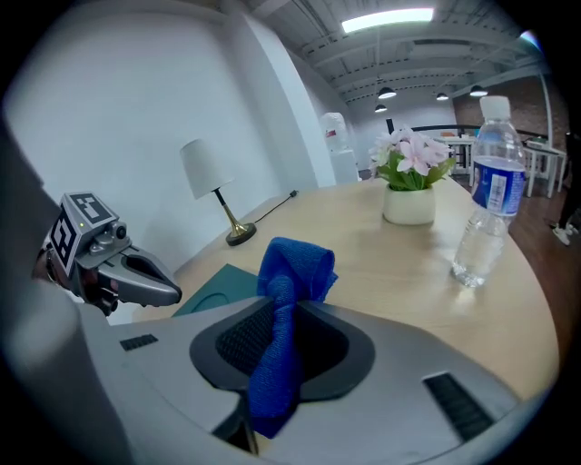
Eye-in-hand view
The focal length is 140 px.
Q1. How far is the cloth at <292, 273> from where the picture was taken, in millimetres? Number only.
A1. 110

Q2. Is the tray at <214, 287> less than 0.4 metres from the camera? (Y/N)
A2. Y

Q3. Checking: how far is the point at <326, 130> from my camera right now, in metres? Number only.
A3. 1.330

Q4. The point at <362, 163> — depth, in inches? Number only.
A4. 156.2

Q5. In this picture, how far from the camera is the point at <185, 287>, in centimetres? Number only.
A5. 36.8

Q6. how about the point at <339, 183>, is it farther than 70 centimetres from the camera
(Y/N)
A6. Y

